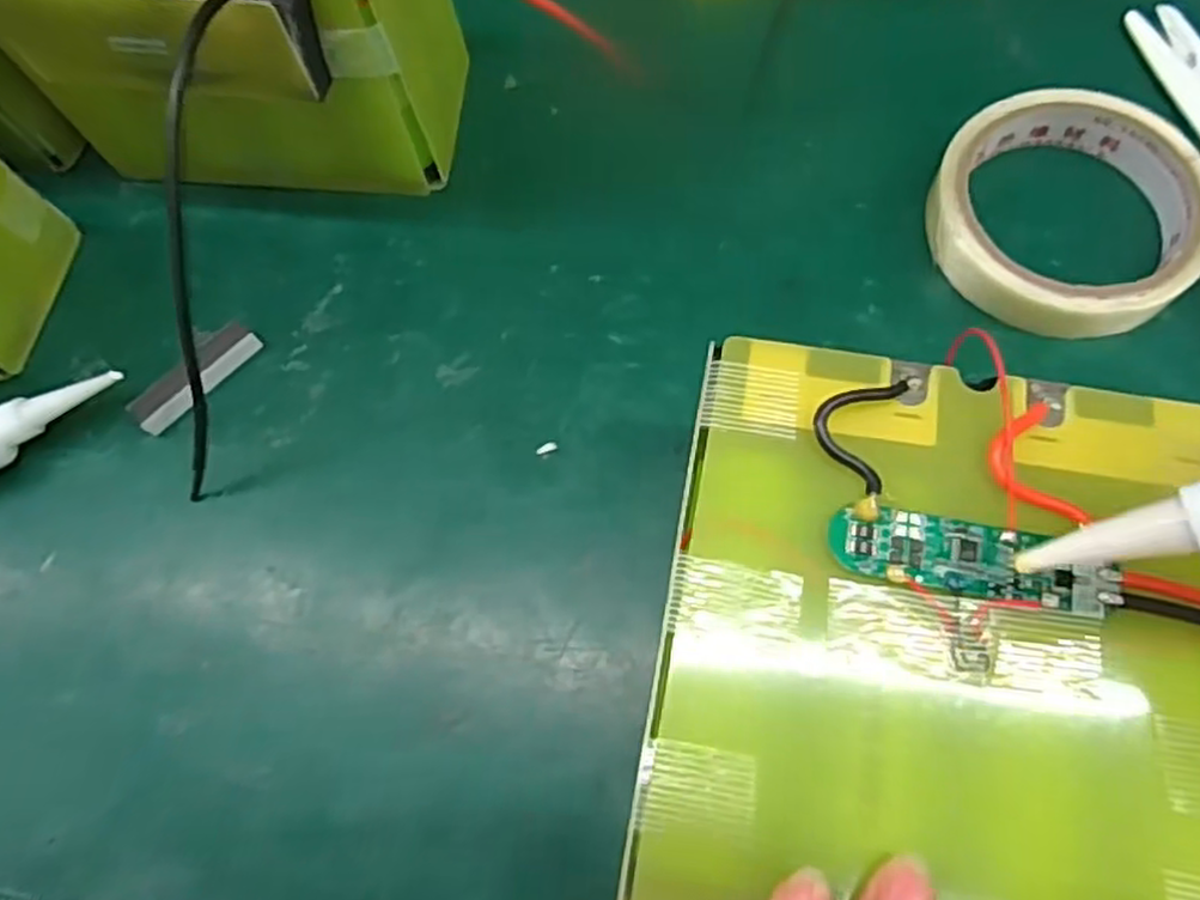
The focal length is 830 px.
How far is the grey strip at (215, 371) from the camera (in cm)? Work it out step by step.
Edge pixels: (138, 424), (248, 329)
True size ~ 5.5 cm
Size in pixels = sqrt((248 - 138)**2 + (424 - 329)**2) = 145 px
Distance = focal length * true size / size in pixels = 830 * 5.5 / 145 = 31.5 cm
